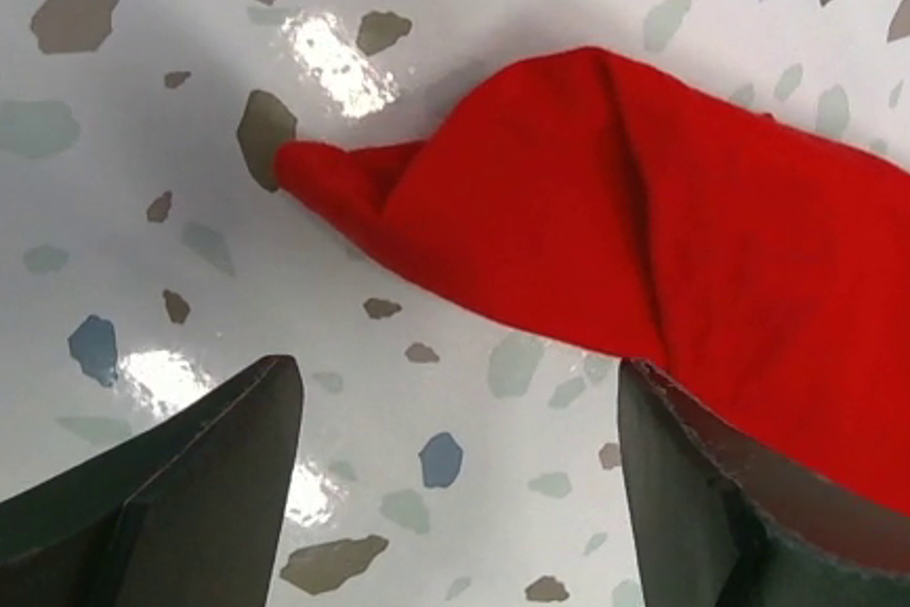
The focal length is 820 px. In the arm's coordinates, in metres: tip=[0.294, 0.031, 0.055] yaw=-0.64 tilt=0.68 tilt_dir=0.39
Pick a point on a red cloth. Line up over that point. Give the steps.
Red cloth: pixel (892, 326)
Where the gripper would land: (383, 292)
Offset right in the picture ≈ 0.153 m
Offset up in the picture ≈ -0.027 m
Picture right, in the arm's axes = (cos(yaw), sin(yaw)) = (cos(-0.64), sin(-0.64)) = (0.802, -0.597)
Picture up, in the arm's axes = (-sin(yaw), cos(yaw)) = (0.597, 0.802)
Move = offset right × picture right + offset up × picture up = 0.153 × (0.802, -0.597) + (-0.027) × (0.597, 0.802) = (0.107, -0.113) m
Goal = tip + move = (0.294, 0.031) + (0.107, -0.113) = (0.401, -0.082) m
Distance to move = √(0.107² + (-0.113)²) = 0.156 m
Lined up to begin with (within 0.02 m)? 0.156 ≥ 0.02, so no
